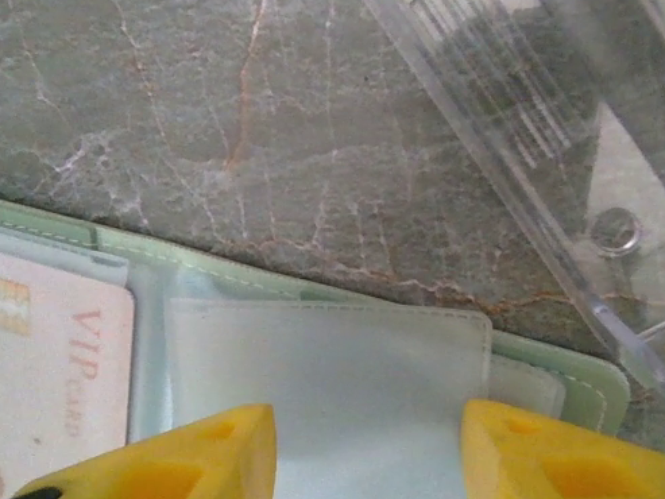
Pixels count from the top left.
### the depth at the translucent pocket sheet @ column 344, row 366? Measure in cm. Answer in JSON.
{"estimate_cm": 10.1}

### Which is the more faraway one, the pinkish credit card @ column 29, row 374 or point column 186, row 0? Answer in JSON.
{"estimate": "pinkish credit card @ column 29, row 374"}

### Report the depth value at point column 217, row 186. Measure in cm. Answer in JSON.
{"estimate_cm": 9.9}

